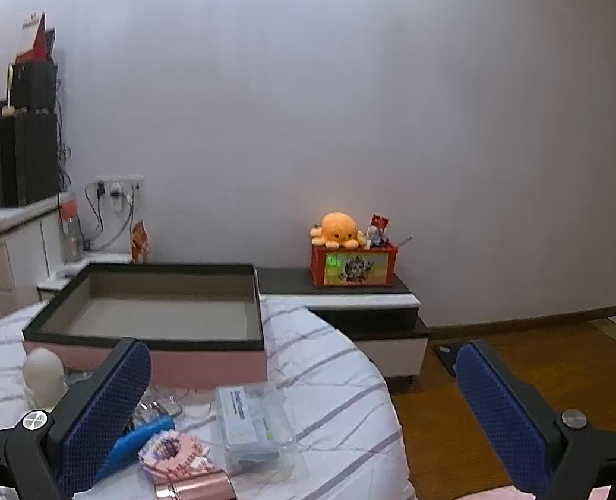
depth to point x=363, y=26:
52.9 inches
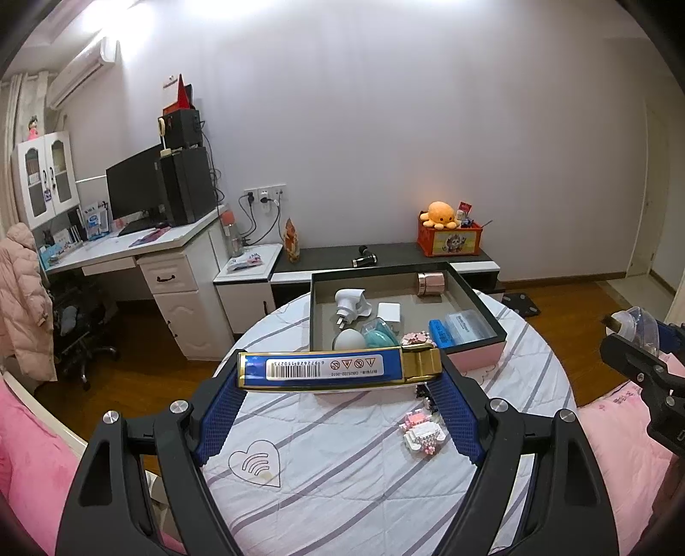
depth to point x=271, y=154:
50.0 inches
